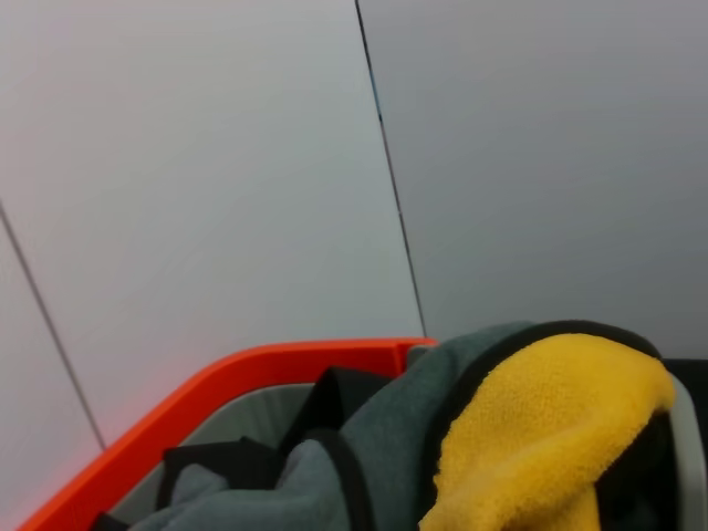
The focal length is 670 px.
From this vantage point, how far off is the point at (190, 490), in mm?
roughly 253 mm
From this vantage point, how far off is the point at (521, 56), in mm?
roughly 487 mm
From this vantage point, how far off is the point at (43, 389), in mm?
roughly 302 mm
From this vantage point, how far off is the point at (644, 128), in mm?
roughly 485 mm
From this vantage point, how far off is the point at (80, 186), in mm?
roughly 321 mm
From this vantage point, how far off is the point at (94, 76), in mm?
roughly 327 mm
